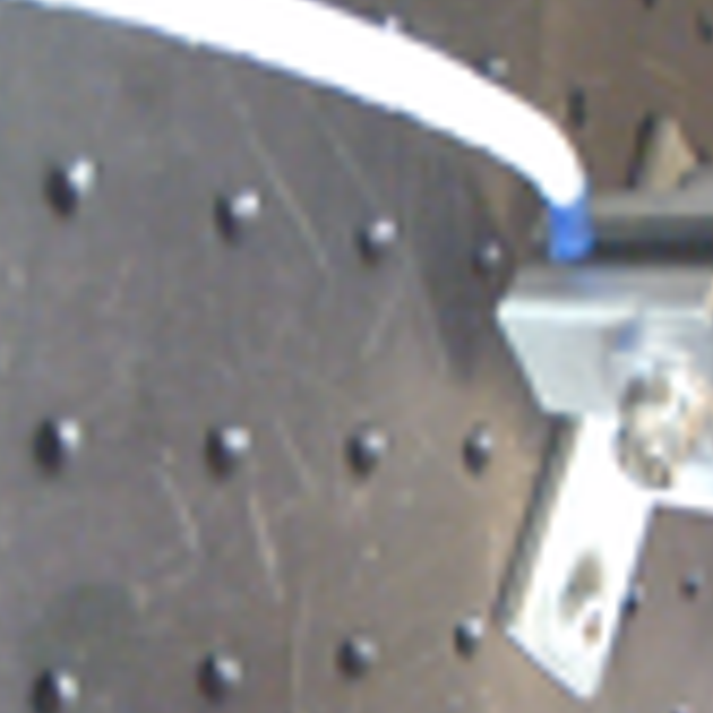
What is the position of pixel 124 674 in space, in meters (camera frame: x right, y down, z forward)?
(-0.031, 0.032, 0.115)

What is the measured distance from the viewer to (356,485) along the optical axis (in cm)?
13.8

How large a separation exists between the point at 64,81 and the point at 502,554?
0.097 meters

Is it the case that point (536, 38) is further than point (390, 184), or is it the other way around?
point (536, 38)

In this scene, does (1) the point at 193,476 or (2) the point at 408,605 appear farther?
(2) the point at 408,605

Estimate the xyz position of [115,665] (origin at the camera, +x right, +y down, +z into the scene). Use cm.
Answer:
(-3.2, 3.1, 11.5)

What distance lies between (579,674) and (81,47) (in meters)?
0.126

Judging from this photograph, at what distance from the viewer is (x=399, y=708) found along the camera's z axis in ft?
0.475

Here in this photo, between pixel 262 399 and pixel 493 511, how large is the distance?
1.98 inches

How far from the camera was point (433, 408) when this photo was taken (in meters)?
0.148

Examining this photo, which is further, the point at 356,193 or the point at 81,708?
the point at 356,193

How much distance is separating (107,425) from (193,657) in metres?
0.028

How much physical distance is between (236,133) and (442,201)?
3.9 cm

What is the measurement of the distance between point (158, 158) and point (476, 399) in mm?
65

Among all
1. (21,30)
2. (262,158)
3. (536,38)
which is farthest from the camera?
(536,38)

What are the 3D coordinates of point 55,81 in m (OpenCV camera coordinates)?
(-0.038, -0.026, 0.107)

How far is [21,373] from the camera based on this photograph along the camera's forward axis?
4.17 inches

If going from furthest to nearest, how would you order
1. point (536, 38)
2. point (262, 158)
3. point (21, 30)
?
point (536, 38)
point (262, 158)
point (21, 30)

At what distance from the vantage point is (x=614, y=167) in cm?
17.7

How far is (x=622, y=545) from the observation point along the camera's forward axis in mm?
174

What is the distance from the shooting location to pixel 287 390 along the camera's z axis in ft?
0.426

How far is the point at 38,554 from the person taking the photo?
0.108 metres

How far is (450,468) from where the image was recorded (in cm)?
15.0
